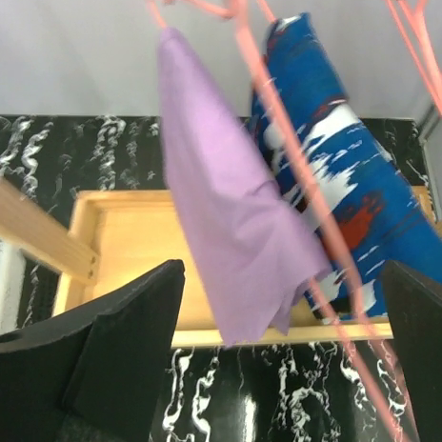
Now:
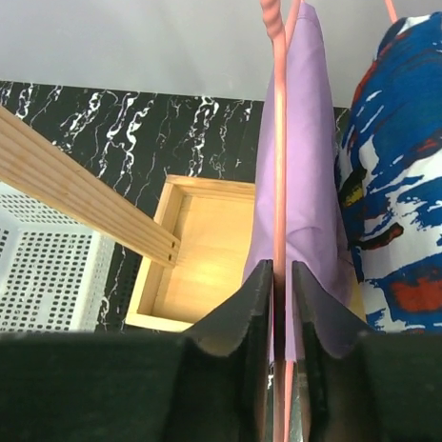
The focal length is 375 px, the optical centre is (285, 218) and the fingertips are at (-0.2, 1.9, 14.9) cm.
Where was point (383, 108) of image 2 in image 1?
[281, 90]
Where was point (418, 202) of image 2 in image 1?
[326, 156]
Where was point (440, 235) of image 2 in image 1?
[349, 177]
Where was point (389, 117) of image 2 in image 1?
[287, 97]
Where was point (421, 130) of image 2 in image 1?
[314, 100]
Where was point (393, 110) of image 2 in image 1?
[290, 90]
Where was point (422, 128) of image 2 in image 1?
[314, 98]
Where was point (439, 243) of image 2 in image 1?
[349, 183]
